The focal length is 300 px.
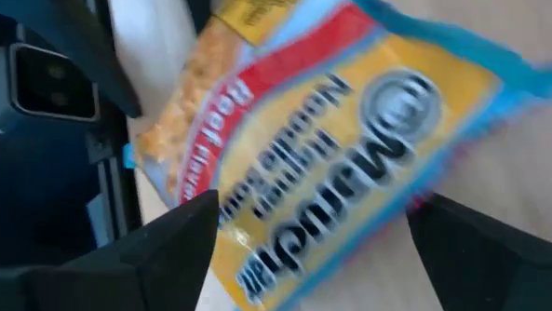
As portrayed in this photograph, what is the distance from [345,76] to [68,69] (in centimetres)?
18.0

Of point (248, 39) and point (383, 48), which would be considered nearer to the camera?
point (383, 48)

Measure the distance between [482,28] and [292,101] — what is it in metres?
0.074

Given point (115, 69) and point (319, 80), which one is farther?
point (115, 69)

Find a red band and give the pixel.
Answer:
(267, 74)

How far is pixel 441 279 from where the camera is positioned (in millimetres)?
85

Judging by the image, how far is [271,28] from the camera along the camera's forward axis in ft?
0.336

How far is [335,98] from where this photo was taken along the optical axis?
0.295 ft

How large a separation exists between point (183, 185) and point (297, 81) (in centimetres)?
6.2

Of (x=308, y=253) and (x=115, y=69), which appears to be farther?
(x=115, y=69)

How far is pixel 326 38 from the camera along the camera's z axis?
0.306 feet

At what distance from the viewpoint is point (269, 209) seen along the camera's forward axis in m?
0.099

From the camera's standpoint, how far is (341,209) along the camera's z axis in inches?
3.44

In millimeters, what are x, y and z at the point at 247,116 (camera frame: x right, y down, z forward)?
(-10, -13, 105)

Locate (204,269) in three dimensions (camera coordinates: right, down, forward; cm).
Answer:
(-2.1, 3.3, 8.7)

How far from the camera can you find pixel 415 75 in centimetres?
7.9

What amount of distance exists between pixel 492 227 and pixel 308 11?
3.16 inches

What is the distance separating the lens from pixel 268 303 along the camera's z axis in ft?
0.328
